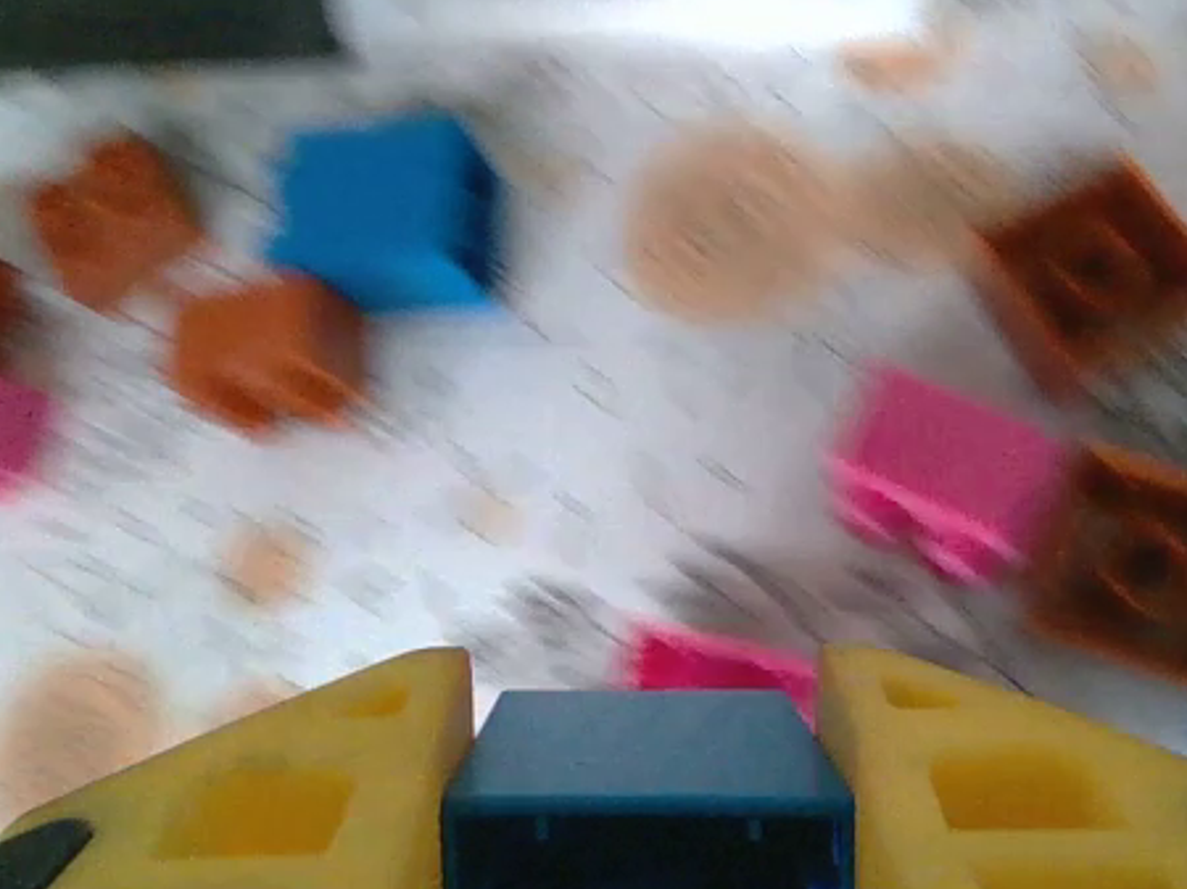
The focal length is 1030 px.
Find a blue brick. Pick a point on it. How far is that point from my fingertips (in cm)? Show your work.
Where the fingertips would meet: pixel (643, 703), depth ≈ 9.3 cm
Blue brick: pixel (652, 840), depth ≈ 6.9 cm
Forward = object depth − fingertip depth = 6.9 − 9.3 = -2.4 cm
Right of the fingertips ≈ 0.0 cm
Down from the fingertips ≈ 0.0 cm
Distance = √(forward² + right² + down²) = √((-2.4)² + 0.0² + 0.0²) = 2.4 cm
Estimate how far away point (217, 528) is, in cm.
22.1
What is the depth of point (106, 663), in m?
0.215
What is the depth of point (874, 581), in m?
0.189
